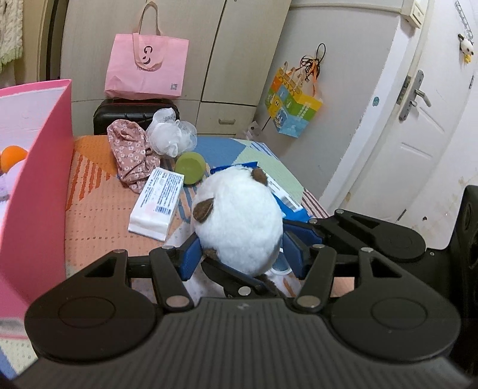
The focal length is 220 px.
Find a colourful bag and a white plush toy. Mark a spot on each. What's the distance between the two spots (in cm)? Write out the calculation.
Colourful bag: pixel (294, 111), depth ≈ 80.3 cm
White plush toy: pixel (239, 221), depth ≈ 14.3 cm
Difference across the image ≈ 36.6 cm
Depth difference = 80.3 - 14.3 = 66.0 cm
Distance = √(difference across the image² + depth difference²) = √(36.6² + 66.0²) = 75.5 cm
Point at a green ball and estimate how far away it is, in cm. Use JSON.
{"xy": [194, 168], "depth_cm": 27.7}
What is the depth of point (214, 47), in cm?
88.7
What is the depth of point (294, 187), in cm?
36.1
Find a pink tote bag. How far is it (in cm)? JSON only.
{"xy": [146, 70], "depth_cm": 71.9}
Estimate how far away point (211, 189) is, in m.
0.153
